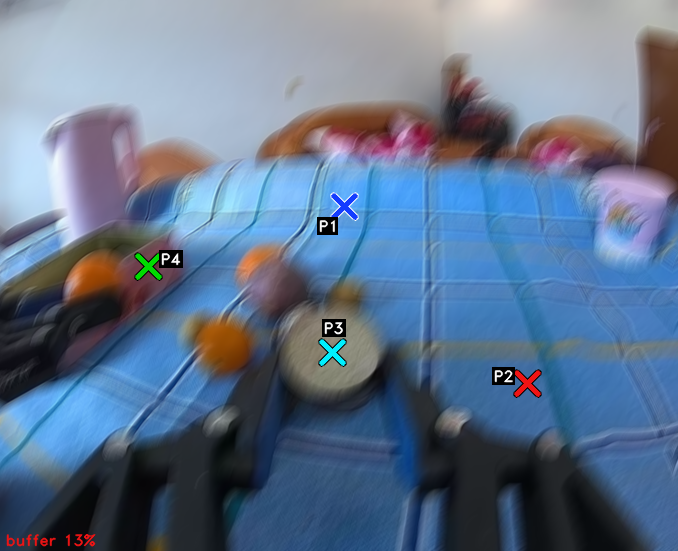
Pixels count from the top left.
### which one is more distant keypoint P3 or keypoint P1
keypoint P1

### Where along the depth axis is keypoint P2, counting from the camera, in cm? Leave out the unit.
17.3

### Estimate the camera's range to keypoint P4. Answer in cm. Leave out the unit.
28.3

